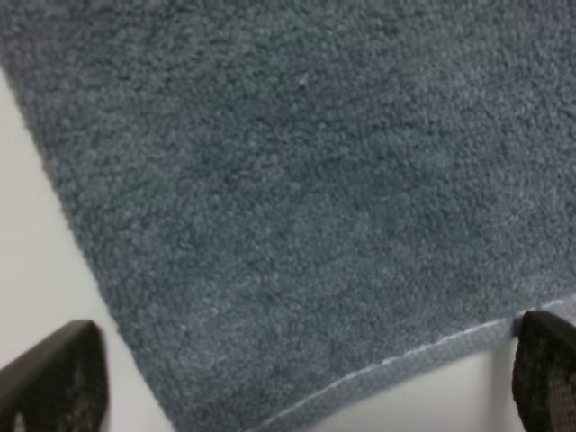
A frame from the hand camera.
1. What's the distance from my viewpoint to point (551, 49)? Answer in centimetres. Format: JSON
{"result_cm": 11.2}
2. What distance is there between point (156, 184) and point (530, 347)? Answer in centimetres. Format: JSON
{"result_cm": 8.0}
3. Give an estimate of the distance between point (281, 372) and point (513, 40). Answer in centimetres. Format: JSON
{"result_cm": 8.3}
